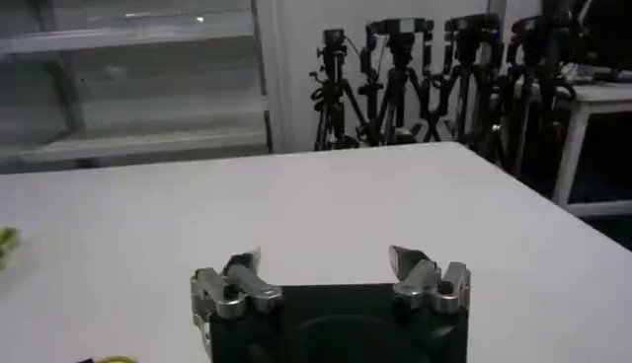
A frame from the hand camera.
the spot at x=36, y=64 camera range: 4.3 ft
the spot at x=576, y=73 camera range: 4.8 ft
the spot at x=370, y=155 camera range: 2.3 ft
